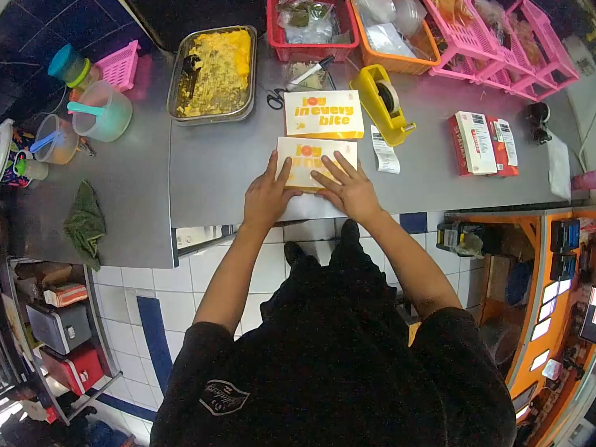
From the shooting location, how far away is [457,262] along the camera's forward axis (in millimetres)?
1429

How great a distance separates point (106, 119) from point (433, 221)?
1.708 meters

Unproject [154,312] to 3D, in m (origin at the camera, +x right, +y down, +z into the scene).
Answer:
(-0.982, 0.626, 1.421)

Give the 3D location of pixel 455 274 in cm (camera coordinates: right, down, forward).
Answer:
(111.5, 36.5, 145.8)

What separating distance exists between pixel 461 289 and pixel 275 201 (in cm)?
161.8

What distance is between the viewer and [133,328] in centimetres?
143.3

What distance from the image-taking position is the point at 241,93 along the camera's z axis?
539 mm

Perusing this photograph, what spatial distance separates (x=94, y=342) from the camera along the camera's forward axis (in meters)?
1.313

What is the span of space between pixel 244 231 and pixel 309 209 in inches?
17.56

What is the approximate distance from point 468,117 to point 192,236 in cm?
112.4

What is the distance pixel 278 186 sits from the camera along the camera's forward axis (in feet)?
1.629

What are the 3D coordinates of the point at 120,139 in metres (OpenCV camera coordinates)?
(-0.516, -0.246, 0.555)

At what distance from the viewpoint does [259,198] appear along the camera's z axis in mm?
491

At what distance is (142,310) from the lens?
4.648ft

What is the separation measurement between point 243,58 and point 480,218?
1301mm

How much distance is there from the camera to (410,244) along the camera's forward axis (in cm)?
42.8

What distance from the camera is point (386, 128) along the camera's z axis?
21.07 inches
